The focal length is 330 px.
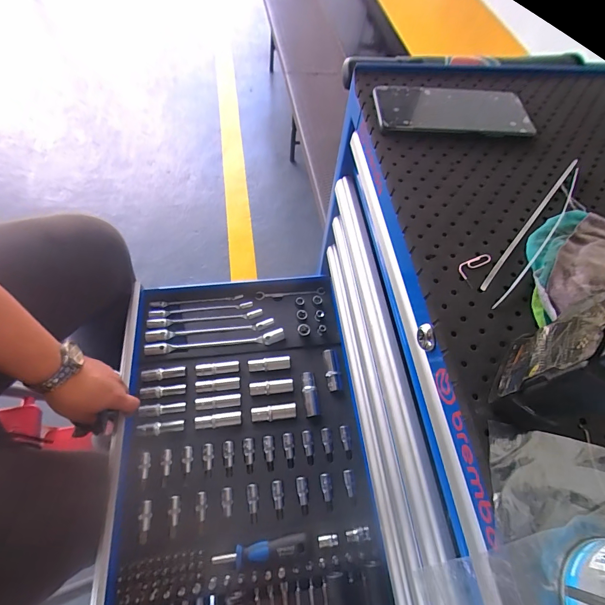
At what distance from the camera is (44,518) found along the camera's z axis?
0.41 meters

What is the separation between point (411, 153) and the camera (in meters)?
0.33

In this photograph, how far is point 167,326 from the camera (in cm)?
65.8

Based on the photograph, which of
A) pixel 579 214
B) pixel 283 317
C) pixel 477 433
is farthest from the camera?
pixel 283 317

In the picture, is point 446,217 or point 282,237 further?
point 282,237

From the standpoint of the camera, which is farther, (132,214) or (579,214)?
(132,214)

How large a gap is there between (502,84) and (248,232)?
1.25 m

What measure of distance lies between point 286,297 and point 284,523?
399 millimetres

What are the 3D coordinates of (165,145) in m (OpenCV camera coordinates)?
(-0.747, -0.855, 1.828)

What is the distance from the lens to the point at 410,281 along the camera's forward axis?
27.8 centimetres

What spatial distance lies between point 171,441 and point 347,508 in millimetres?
306

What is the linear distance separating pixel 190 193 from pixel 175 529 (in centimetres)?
153.1

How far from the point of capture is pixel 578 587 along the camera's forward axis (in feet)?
0.53

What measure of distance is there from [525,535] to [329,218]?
0.50m

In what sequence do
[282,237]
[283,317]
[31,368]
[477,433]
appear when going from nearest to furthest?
1. [477,433]
2. [31,368]
3. [283,317]
4. [282,237]

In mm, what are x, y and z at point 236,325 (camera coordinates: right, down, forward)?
(-132, 46, 667)

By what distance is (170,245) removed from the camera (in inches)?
61.34

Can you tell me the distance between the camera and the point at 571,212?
0.29 m

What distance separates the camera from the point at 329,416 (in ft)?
1.96

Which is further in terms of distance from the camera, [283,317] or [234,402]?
[283,317]

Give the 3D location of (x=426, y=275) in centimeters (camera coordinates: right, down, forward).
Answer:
(9.9, -2.1, 26.4)

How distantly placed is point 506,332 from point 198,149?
75.55 inches

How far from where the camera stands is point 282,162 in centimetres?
177.9
